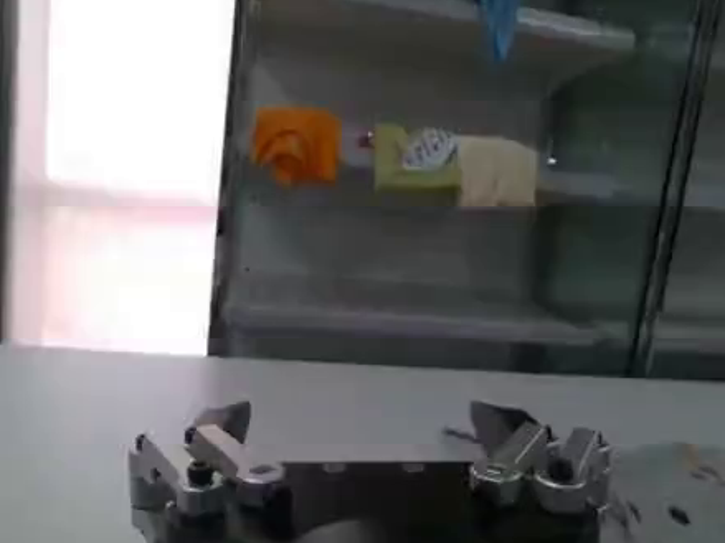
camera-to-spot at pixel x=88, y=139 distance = 1.60 m
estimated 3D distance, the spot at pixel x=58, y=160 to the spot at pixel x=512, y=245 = 1.40 m
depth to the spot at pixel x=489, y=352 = 1.68 m
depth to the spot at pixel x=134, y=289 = 1.67 m
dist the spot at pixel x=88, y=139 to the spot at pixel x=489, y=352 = 1.38 m
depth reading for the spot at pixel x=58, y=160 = 1.60 m
